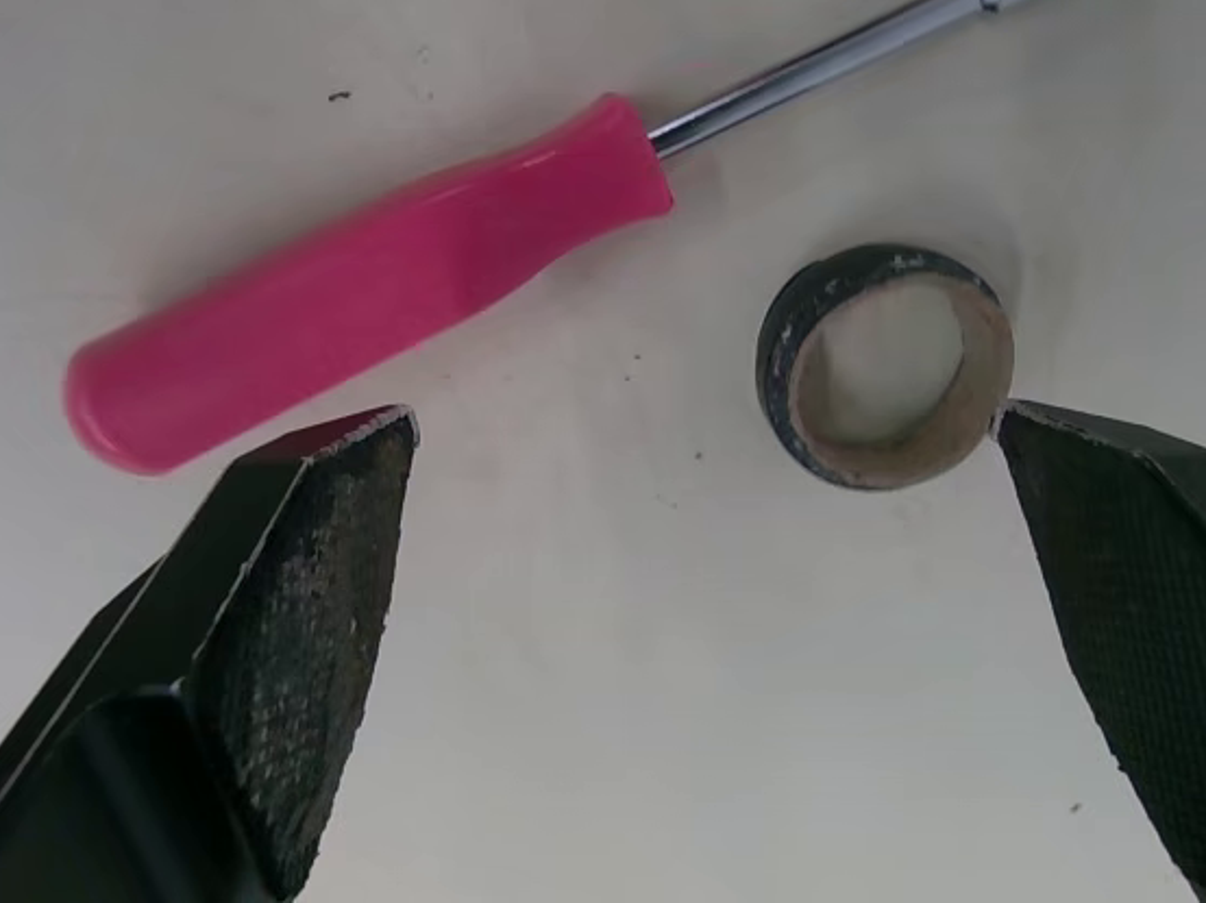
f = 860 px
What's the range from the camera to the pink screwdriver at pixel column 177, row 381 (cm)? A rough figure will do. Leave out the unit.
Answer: 11
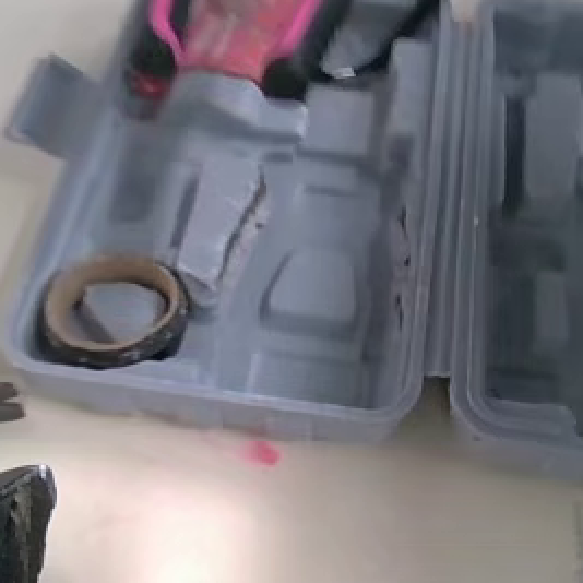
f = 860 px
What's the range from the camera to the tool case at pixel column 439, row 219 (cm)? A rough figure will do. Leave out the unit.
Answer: 26
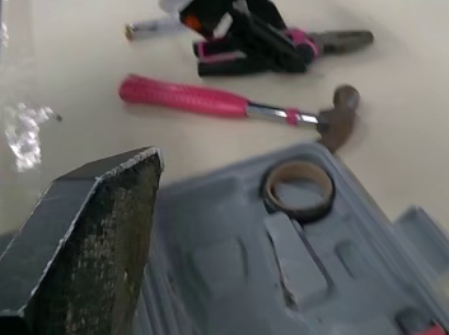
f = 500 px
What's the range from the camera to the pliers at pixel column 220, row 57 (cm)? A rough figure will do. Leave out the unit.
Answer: 40
